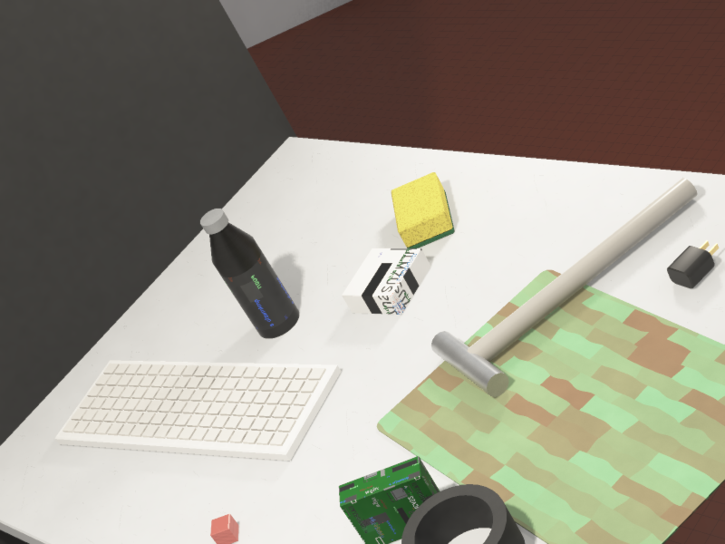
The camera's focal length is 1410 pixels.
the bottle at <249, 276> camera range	163 cm
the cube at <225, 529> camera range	144 cm
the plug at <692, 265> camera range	143 cm
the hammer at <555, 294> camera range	149 cm
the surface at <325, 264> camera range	176 cm
